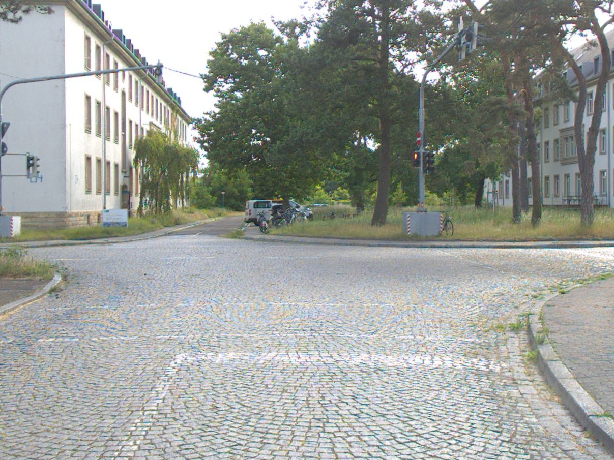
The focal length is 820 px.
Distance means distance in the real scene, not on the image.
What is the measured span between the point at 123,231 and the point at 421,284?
95.1 ft

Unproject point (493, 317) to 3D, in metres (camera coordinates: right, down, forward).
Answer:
(2.60, 1.16, 11.46)

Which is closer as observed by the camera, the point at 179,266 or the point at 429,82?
the point at 179,266

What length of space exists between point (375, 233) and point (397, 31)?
9642 mm

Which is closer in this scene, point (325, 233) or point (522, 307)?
point (522, 307)

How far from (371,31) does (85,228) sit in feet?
57.3

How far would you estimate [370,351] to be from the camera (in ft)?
28.1

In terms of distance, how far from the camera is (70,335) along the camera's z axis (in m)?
9.89

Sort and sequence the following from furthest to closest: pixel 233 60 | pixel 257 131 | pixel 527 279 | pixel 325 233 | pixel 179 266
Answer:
1. pixel 233 60
2. pixel 257 131
3. pixel 325 233
4. pixel 179 266
5. pixel 527 279

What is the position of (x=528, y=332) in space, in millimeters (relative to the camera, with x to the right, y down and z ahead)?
(2771, 1218, 10244)

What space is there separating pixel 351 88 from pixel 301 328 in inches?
1101

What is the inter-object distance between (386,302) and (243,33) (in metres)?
43.9

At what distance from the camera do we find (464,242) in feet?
102

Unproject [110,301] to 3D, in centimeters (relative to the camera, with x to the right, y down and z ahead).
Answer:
(-316, 109, 1330)

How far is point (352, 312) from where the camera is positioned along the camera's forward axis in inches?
456

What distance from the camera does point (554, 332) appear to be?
9381 millimetres

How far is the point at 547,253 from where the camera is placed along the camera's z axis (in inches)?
958

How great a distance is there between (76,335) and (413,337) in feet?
13.1

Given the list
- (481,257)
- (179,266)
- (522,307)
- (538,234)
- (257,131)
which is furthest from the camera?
(257,131)

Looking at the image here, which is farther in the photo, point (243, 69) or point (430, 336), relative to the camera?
point (243, 69)

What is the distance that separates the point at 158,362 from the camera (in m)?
7.99

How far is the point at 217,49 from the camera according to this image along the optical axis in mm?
54104

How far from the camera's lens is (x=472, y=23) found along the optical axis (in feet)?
88.2
